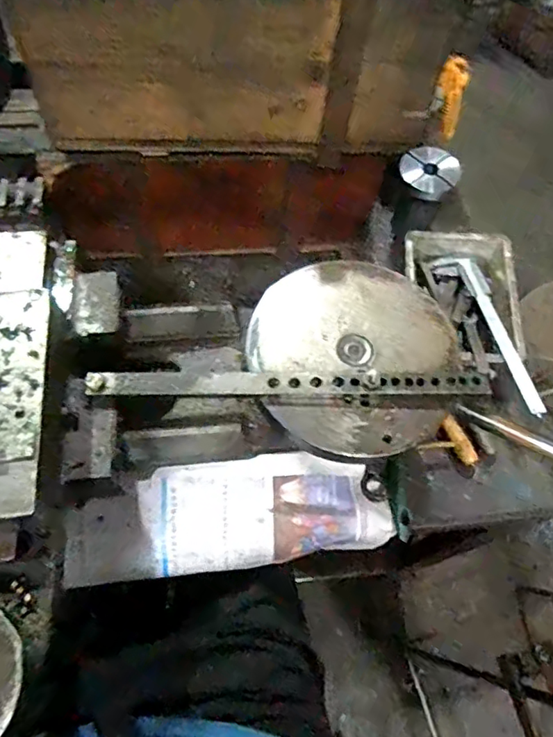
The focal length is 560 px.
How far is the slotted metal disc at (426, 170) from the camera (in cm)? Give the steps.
Endpoints: (398, 173), (461, 173)
Real size ≈ 7.4 cm
Size in pixels = 461 - 398 = 63 px
Distance from the camera = focal length * real size / size in pixels = 560 * 7.4 / 63 = 65.8 cm
